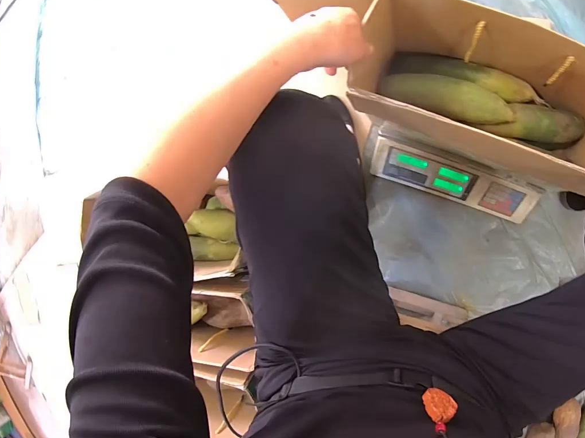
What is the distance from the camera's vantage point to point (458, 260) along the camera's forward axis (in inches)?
25.91

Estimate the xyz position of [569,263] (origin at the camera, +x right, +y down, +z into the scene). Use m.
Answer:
(0.599, 0.101, 0.587)

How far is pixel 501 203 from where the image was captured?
592 mm

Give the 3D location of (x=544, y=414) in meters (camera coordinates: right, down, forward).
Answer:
(0.312, 0.262, 0.313)

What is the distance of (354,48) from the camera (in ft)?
0.984

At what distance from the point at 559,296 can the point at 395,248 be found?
38.5 centimetres

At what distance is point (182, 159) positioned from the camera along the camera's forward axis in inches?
8.99

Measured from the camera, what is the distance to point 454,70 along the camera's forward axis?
437 mm

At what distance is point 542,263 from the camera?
1.967 ft

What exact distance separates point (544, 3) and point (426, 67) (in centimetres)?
44.0

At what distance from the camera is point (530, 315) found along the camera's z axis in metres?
0.342

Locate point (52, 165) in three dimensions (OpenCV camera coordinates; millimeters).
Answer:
(-858, -182, 1006)

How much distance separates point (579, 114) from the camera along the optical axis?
399 millimetres

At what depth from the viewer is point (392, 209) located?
69.0cm

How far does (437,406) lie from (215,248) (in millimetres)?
559

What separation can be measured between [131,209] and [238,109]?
10.6 cm
